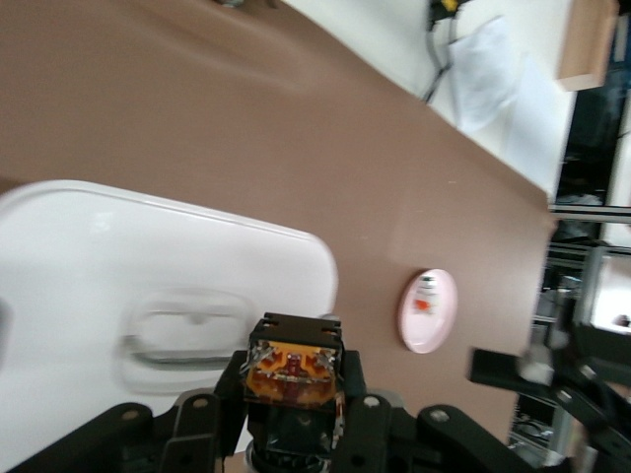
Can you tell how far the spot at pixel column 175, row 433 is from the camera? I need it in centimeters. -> Looks like 9.9 cm.
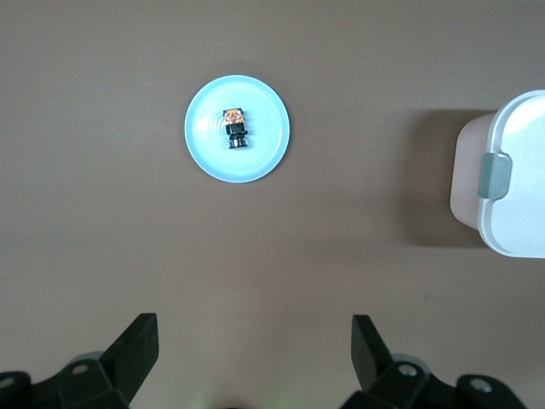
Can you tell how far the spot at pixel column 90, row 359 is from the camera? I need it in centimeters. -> Looks like 11.1 cm.
